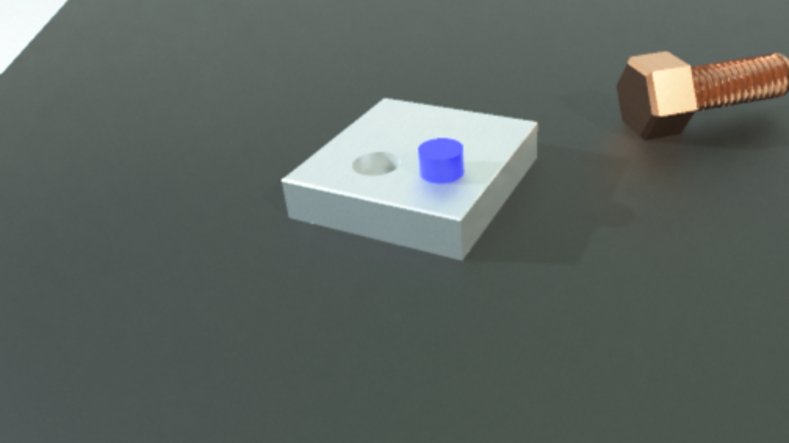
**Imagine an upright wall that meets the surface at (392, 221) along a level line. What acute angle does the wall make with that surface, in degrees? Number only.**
0

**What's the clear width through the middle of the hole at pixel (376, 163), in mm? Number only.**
18

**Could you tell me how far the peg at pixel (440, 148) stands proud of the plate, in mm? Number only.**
10

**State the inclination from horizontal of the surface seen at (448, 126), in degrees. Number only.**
0

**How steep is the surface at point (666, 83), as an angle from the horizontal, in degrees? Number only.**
60

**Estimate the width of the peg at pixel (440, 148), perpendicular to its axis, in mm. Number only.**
16

